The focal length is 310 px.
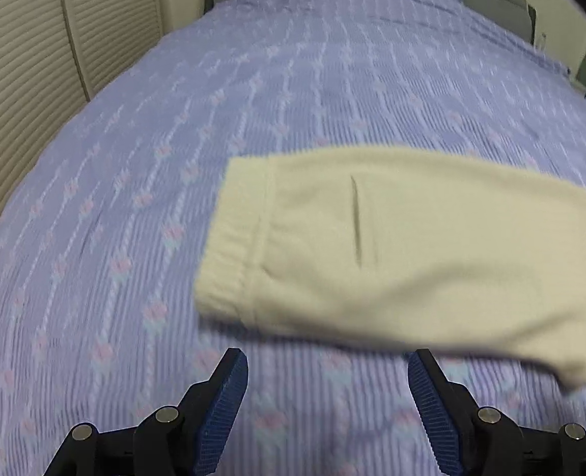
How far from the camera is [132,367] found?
0.694ft

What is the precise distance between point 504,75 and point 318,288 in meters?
0.803

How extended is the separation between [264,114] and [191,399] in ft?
1.293

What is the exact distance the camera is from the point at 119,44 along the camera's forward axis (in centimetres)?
117.6

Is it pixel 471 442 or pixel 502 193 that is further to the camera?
pixel 502 193

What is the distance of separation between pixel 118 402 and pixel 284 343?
14.5 centimetres

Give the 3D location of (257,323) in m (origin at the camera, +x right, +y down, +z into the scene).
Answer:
(-0.025, 0.058, 0.209)

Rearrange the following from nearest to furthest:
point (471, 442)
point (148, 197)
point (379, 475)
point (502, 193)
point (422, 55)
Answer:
point (471, 442), point (379, 475), point (502, 193), point (148, 197), point (422, 55)

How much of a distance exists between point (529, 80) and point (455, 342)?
91.1 centimetres

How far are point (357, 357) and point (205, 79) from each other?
0.525m

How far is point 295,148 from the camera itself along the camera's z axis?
356mm

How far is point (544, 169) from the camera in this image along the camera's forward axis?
35.5 centimetres

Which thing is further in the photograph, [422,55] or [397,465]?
[422,55]

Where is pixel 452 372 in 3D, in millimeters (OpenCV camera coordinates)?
(118, 99, 196)

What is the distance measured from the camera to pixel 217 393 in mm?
82

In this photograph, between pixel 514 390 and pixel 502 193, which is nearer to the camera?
pixel 514 390

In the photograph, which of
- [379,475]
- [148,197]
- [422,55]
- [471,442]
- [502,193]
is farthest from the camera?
[422,55]

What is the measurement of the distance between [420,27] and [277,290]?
1.125 metres

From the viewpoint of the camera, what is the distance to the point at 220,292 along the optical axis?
0.214 meters

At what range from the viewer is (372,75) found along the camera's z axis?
500 mm

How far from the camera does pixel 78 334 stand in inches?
8.99

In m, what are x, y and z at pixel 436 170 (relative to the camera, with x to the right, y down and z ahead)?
(0.131, -0.066, 0.267)

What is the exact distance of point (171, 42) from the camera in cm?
77.4
